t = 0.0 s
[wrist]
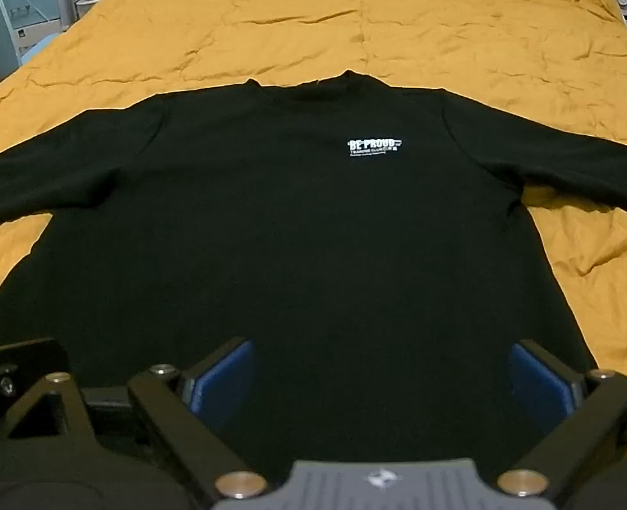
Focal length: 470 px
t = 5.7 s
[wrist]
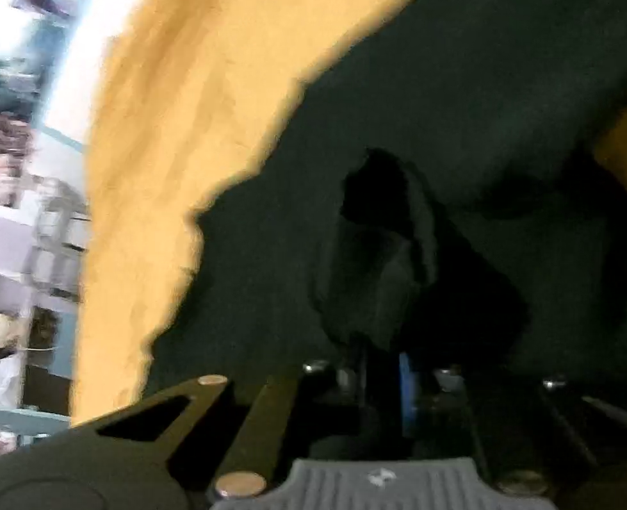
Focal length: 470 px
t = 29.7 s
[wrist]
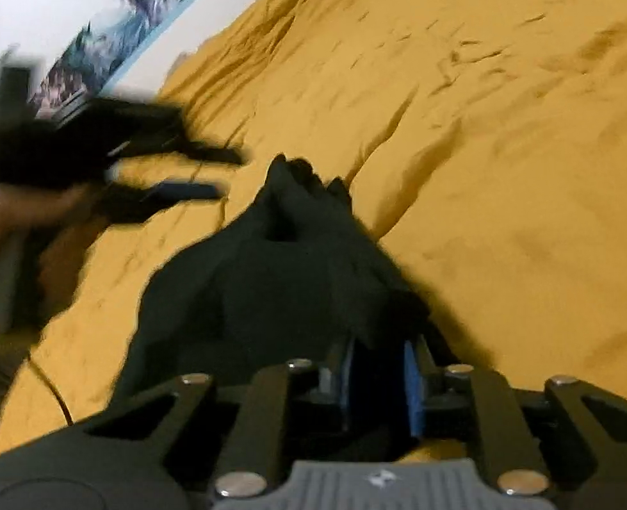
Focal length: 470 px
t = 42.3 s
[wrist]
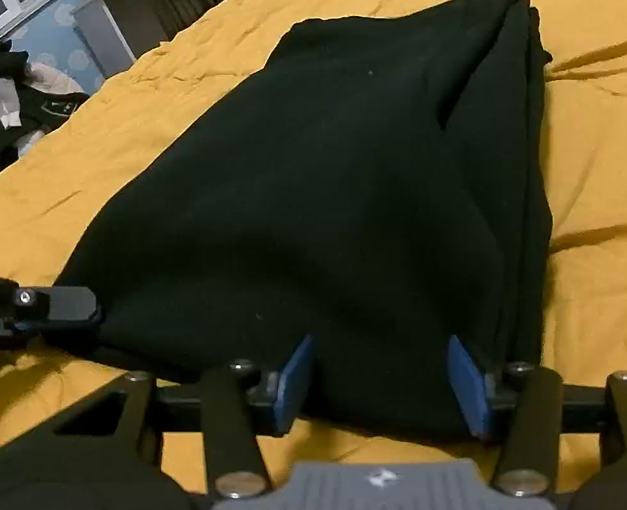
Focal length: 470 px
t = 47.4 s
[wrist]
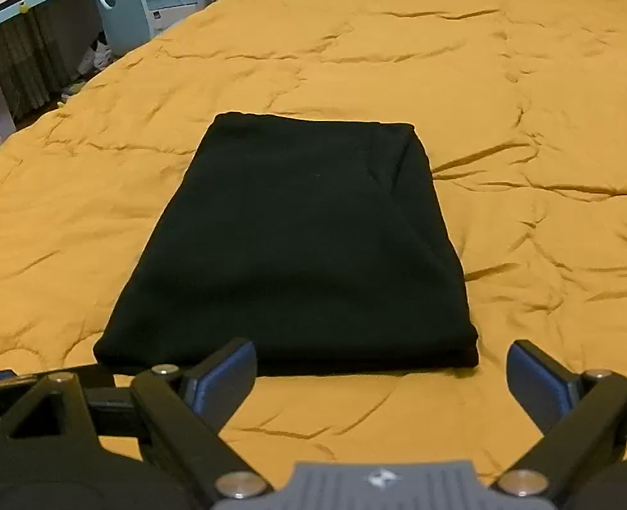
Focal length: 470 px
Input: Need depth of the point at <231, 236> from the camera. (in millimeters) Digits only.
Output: 405
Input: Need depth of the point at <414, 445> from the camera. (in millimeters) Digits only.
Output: 278
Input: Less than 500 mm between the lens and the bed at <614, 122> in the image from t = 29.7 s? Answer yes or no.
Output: yes
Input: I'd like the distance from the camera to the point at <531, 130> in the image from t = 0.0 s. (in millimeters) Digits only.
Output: 625
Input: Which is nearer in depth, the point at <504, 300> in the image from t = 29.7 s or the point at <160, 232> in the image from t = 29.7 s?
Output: point at <504, 300> in the image from t = 29.7 s
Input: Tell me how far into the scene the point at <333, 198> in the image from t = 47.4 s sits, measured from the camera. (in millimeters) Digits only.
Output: 427
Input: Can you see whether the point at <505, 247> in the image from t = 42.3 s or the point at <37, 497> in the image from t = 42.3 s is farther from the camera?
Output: point at <505, 247> in the image from t = 42.3 s
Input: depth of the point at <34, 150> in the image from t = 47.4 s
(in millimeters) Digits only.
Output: 644
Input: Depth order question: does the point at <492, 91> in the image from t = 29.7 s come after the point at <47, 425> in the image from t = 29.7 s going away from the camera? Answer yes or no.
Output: no
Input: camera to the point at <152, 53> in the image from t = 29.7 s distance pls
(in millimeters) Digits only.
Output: 1938
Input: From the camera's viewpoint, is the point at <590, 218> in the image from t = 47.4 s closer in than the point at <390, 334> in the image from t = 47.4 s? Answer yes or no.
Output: no
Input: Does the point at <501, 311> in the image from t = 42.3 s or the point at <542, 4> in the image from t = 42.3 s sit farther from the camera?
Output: point at <542, 4> in the image from t = 42.3 s
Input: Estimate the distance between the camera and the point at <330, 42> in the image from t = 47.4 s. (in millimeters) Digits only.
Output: 869
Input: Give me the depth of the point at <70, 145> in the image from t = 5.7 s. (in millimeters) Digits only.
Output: 1755
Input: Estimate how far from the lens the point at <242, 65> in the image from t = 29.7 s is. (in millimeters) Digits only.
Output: 1552
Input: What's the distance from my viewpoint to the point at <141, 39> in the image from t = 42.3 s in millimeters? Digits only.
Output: 2169
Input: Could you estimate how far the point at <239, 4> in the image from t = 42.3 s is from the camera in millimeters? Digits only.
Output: 734
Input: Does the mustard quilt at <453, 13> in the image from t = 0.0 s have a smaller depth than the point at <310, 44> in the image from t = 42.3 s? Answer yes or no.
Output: no
